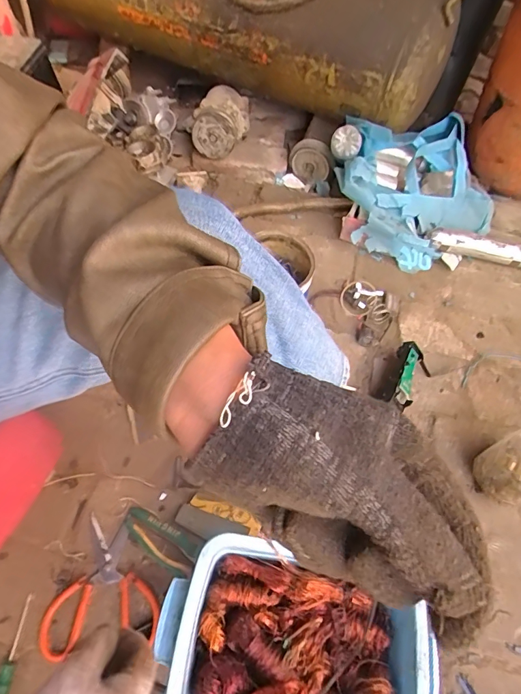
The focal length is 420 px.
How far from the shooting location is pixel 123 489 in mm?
671

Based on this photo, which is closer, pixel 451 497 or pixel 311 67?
pixel 451 497

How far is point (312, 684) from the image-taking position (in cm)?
46.8

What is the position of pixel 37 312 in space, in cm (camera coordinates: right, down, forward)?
(-17.6, -2.7, 33.3)

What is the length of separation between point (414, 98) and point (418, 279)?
1.190ft

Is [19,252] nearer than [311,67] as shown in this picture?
Yes

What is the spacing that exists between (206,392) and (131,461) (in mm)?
578

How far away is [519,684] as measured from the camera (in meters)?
0.562

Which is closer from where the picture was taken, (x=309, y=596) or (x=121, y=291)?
(x=121, y=291)

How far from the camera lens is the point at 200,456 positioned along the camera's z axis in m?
0.177

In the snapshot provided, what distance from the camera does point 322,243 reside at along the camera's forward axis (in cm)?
94.5

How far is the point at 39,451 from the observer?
574 millimetres

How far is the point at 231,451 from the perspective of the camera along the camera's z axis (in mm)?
166

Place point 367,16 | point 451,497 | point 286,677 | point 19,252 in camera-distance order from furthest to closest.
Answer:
point 367,16 > point 286,677 > point 19,252 > point 451,497

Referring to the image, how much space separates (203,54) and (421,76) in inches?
18.16

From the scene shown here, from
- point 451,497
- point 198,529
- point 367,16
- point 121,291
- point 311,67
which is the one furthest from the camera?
point 311,67

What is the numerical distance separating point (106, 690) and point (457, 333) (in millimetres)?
789

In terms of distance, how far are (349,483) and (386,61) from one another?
2.958ft

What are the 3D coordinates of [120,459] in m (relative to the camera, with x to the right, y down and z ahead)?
(-0.230, 0.184, 0.694)

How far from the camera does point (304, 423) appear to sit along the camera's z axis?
0.511 feet

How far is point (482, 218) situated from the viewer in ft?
3.059

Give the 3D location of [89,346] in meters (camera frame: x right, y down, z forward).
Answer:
(-0.095, 0.000, 0.234)

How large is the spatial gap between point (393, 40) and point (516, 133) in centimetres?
31.4
